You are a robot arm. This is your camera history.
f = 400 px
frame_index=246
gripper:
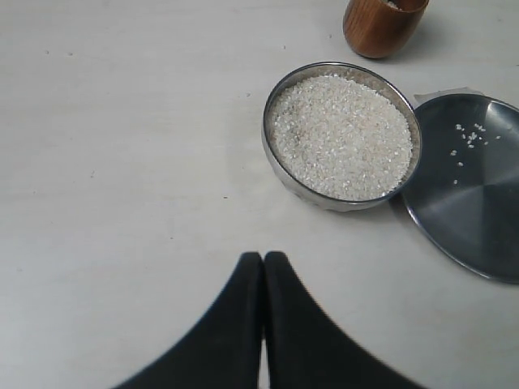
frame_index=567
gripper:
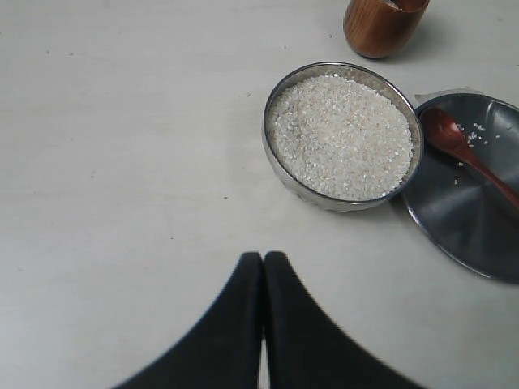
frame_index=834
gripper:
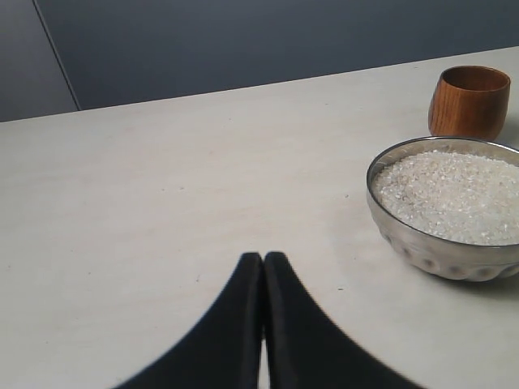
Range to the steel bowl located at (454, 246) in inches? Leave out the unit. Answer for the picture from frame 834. 10.1
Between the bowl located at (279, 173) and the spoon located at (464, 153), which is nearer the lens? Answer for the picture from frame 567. bowl
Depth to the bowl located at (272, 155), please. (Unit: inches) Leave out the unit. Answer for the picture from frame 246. 12.5
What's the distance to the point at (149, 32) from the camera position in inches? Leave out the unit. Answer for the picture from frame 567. 17.1
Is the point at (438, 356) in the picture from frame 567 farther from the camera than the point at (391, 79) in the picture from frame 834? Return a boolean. False
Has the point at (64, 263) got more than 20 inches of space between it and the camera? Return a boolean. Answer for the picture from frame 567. False
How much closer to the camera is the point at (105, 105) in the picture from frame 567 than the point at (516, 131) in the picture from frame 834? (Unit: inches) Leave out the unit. 3.3
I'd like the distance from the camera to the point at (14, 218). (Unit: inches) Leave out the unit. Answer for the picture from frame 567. 13.2
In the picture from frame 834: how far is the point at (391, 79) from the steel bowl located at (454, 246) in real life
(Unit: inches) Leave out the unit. 17.4
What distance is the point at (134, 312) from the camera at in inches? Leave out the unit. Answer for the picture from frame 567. 12.5
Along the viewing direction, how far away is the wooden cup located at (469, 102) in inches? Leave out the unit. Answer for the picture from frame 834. 15.9
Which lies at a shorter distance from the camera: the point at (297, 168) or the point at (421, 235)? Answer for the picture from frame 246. point at (297, 168)
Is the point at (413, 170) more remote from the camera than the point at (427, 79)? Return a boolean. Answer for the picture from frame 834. False
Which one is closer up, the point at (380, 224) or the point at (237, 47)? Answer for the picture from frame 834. point at (380, 224)
